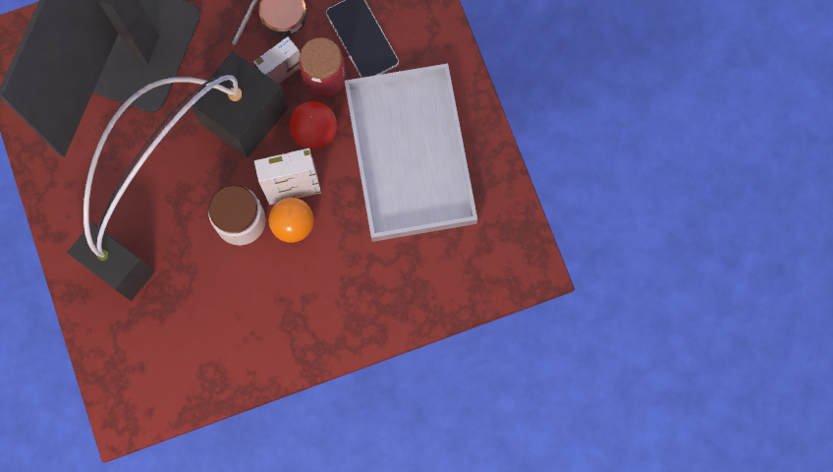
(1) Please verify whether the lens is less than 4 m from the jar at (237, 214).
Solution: yes
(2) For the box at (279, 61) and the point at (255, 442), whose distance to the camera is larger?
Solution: the point at (255, 442)
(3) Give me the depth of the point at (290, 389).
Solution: ~2.11 m
